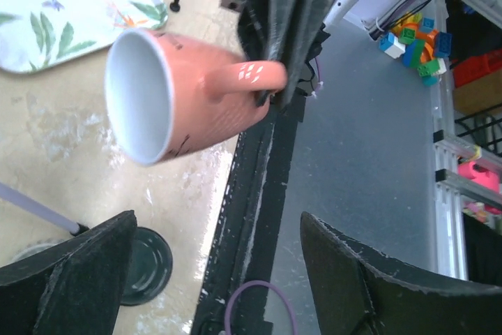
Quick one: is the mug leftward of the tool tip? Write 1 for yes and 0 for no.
1
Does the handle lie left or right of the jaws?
right
